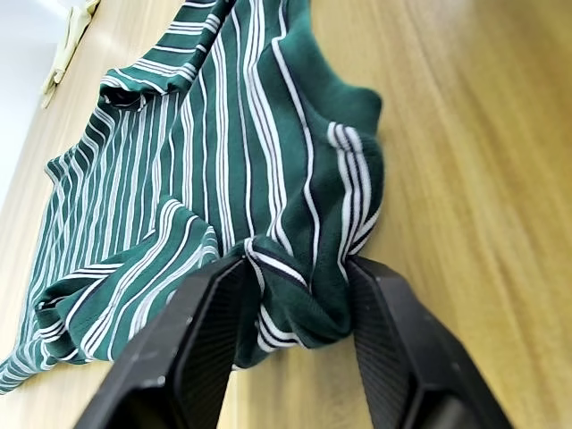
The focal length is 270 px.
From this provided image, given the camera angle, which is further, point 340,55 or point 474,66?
point 340,55

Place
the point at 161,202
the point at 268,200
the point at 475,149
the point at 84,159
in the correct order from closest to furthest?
the point at 475,149, the point at 268,200, the point at 161,202, the point at 84,159

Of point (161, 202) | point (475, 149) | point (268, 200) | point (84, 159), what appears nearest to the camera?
point (475, 149)

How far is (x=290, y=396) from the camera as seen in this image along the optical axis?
0.11m

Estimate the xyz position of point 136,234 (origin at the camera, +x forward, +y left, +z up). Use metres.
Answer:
(0.202, 0.114, -0.003)

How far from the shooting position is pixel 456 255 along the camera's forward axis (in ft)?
0.28

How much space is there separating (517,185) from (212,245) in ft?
0.39

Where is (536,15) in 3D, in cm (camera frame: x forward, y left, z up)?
(8.7, -8.3, 7.2)

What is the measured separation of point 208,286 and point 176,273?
7.6cm

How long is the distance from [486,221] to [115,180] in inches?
11.38

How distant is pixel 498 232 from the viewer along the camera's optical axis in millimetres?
81

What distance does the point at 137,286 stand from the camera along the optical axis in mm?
156

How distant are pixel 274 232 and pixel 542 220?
0.08m

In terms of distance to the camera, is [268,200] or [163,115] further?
[163,115]

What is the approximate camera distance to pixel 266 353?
9.9cm

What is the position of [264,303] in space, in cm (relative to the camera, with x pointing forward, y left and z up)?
(9.7, 0.9, -2.6)

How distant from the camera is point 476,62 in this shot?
95 millimetres

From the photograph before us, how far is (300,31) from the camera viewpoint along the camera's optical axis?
0.13m

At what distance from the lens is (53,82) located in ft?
2.29

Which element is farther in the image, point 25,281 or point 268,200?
point 25,281

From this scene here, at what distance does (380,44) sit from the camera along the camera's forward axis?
0.394 feet

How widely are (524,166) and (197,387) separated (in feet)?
0.35
